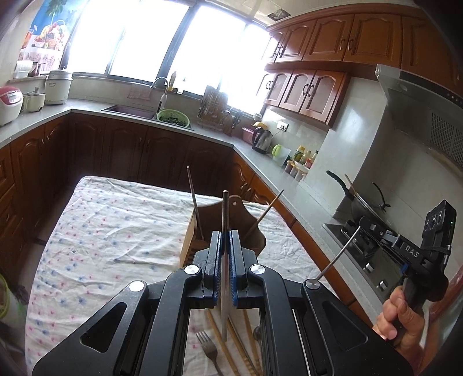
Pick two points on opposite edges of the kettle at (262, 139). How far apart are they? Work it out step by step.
Real span ≈ 17.5 cm
Opposite edges: (252, 137), (270, 142)
Span in the image = √((270 − 252)² + (142 − 137)²) = 19 px
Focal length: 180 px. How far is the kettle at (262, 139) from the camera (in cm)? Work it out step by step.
Depth = focal length × real span / span in the image = 180 × 17.5 / 19 = 165.8 cm
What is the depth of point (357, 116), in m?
0.770
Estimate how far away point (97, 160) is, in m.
1.187
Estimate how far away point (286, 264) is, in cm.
48.9
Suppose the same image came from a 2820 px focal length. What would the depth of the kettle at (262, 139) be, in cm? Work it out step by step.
Depth = focal length × real span / span in the image = 2820 × 17.5 / 19 = 2597.4 cm
